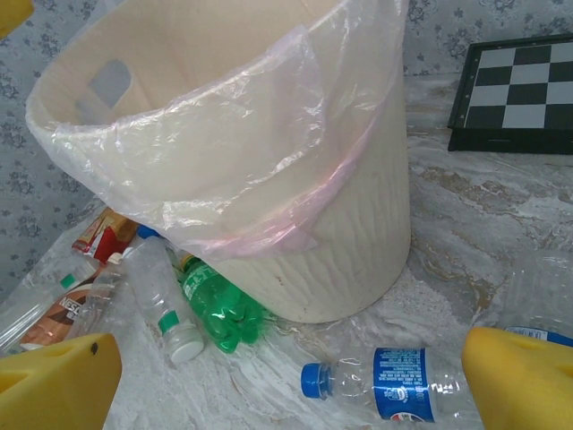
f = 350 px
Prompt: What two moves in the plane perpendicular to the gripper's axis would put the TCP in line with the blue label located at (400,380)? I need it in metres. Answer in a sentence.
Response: To center the blue label located at (400,380) on the tool axis, the gripper moves 0.09 metres right and 0.16 metres down.

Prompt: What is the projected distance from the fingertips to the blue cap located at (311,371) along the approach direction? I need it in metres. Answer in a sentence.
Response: The remaining forward travel before the fingers are even with the blue cap located at (311,371) is 0.16 metres.

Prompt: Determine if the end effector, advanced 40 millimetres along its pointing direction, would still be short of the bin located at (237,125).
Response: Yep.

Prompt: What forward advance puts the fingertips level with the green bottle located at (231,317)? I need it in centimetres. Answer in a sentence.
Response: Counting only the direction the gripper points, the green bottle located at (231,317) is ahead of the jaw tips by 21 centimetres.

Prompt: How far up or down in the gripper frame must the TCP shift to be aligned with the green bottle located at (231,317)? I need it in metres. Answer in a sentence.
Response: For the arm to point straight at the green bottle located at (231,317), its up/down shift in the gripper frame is 0.18 metres down.

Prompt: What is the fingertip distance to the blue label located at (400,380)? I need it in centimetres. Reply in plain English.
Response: Straight-line range from the fingertips to the blue label located at (400,380): 22 centimetres.

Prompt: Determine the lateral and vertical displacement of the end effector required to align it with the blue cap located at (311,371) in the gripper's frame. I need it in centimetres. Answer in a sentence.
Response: To center the blue cap located at (311,371) on the tool axis, the gripper moves 2 centimetres right and 19 centimetres down.

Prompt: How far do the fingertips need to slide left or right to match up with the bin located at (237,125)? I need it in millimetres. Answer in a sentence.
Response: The lateral move that lines the hand up with the bin located at (237,125) is 23 millimetres left.

